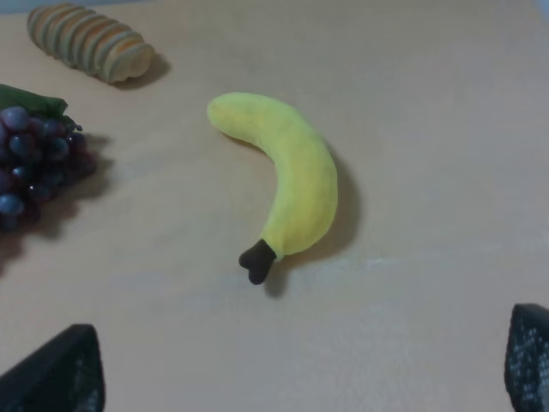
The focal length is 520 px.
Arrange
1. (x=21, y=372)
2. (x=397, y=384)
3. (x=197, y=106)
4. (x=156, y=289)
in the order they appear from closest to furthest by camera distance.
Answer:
(x=21, y=372)
(x=397, y=384)
(x=156, y=289)
(x=197, y=106)

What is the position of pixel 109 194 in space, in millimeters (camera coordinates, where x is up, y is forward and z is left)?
(11, 448, 143)

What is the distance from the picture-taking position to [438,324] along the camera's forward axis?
36.5 centimetres

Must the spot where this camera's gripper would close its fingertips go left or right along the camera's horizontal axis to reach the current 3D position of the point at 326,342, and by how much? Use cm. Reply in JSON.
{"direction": "right", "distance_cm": 3.2}

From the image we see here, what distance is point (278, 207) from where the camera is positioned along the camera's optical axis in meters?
0.379

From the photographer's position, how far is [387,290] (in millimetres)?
382

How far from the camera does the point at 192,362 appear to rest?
353 millimetres

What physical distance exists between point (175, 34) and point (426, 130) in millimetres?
302

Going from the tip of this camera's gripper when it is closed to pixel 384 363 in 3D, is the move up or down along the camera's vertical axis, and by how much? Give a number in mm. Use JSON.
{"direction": "down", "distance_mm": 74}

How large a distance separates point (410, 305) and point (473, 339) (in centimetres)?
4.6

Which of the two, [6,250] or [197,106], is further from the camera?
[197,106]

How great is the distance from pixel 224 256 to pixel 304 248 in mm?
66

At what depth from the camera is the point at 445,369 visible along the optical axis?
0.345 metres

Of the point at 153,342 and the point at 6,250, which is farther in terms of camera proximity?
the point at 6,250

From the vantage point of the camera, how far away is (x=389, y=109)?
1.658 ft

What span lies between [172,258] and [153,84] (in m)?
0.219

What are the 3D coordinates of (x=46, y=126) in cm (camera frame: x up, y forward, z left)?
(6.2, 41.0, 17.8)

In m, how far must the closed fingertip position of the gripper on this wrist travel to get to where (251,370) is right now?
0.242

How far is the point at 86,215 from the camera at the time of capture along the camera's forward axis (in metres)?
0.434

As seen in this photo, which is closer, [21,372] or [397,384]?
[21,372]

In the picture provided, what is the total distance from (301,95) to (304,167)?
0.159 metres

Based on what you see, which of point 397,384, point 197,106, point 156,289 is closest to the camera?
point 397,384

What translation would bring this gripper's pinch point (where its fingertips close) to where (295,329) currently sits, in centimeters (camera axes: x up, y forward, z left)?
(-5.6, 24.5, -1.1)

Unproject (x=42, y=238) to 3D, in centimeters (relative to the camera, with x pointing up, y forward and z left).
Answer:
(-2.5, 42.1, 18.7)

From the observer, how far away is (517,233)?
1.349 feet

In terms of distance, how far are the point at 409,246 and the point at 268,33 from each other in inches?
12.27

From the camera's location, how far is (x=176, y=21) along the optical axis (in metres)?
0.610
